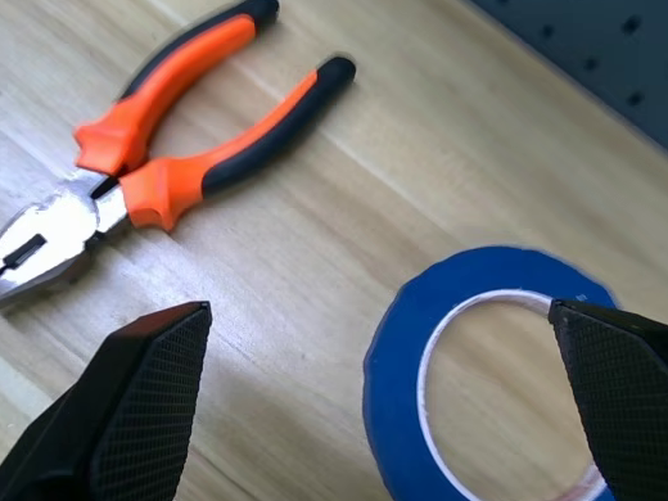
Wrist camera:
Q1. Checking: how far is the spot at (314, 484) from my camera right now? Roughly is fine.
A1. approx. 6 inches

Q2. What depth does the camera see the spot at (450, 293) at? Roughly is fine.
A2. approx. 7 inches

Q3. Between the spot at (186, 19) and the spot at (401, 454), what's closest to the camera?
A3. the spot at (401, 454)

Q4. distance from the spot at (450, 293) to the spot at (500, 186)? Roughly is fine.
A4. approx. 2 inches

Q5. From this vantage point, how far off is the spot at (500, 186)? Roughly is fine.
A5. approx. 8 inches

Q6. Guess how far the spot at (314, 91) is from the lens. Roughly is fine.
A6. approx. 7 inches

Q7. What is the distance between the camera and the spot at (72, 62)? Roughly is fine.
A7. approx. 7 inches

